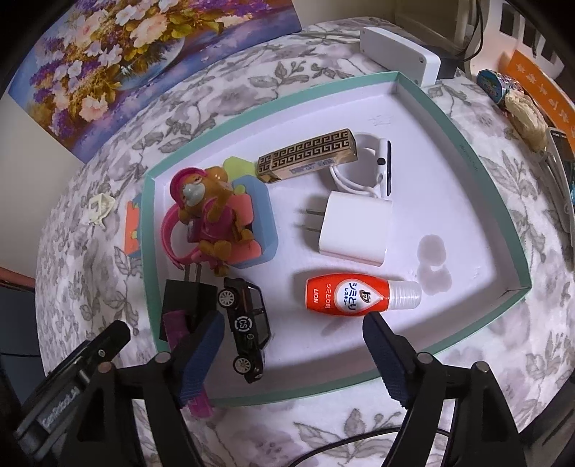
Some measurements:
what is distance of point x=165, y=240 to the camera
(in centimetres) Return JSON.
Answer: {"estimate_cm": 16}
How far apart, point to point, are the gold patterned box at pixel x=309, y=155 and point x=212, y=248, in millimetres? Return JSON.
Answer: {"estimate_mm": 91}
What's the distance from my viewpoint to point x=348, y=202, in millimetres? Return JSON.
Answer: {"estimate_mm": 133}
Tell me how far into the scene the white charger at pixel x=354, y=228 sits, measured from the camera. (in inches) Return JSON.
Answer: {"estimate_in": 5}
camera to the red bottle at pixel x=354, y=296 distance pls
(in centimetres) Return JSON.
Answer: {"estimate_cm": 13}
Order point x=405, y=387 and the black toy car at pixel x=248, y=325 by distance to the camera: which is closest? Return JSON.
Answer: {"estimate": "point x=405, y=387"}
